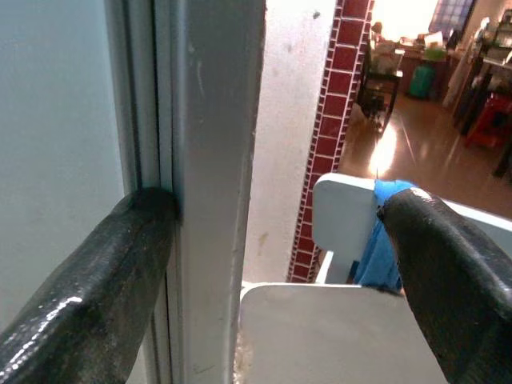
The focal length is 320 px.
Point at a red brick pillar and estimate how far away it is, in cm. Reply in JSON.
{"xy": [353, 14], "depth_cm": 63.8}
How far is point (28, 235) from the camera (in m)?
0.105
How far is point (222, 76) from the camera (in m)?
0.079
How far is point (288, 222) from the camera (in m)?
0.932
